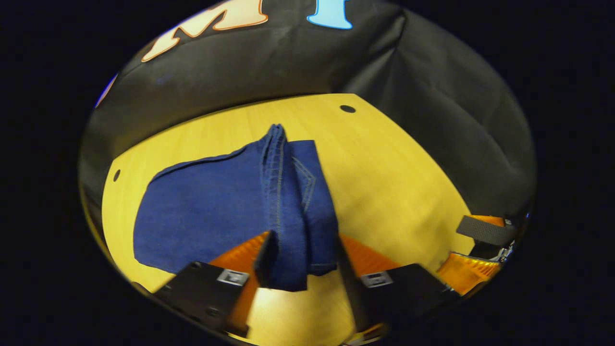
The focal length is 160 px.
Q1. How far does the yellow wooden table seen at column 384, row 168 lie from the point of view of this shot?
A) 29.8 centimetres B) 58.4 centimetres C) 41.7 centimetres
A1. A

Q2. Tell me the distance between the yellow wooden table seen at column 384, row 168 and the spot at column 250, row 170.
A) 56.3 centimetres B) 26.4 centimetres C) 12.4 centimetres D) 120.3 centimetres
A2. B

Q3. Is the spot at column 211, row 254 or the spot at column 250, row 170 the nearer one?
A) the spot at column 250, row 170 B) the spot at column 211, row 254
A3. B

